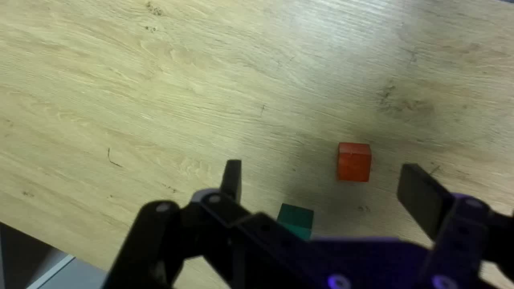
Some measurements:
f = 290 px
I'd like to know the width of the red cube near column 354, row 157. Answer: 3.9 centimeters.
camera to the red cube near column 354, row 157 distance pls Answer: 36.4 centimeters.
